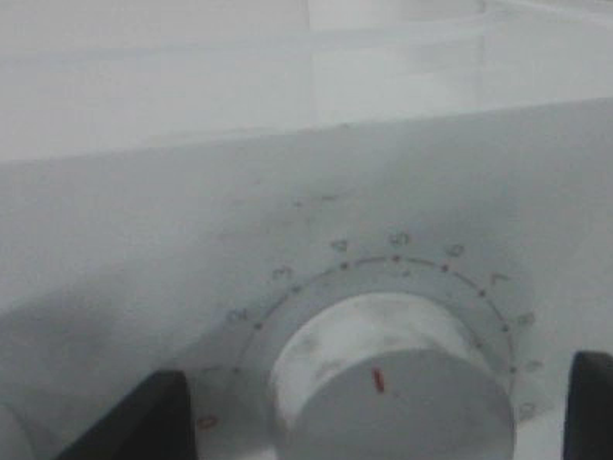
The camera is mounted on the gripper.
### Is the knob at x=390, y=417 less than 6 cm away from where the picture was taken? Yes or no?
No.

### Guess how far the surface at x=44, y=347 is from the lens. [centimetres]
12.1 cm.

### How much more distant than the surface at x=496, y=392 is the surface at x=562, y=405? [centimetres]
2.0 cm.

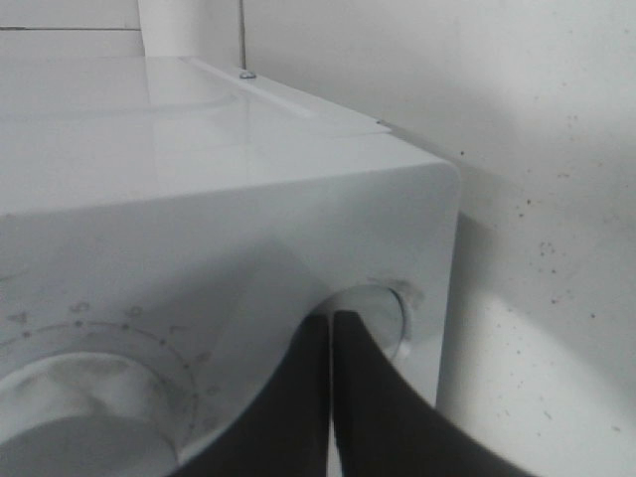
### Is the larger dial at x=79, y=417 less than 20 cm away from where the picture was taken? Yes or no?
Yes.

### Guess how far the surface at x=280, y=223 is from the lens. [centimetres]
10.4 cm.

### How much more distant than the surface at x=430, y=453 is the surface at x=154, y=452? [centimetres]
2.5 cm.

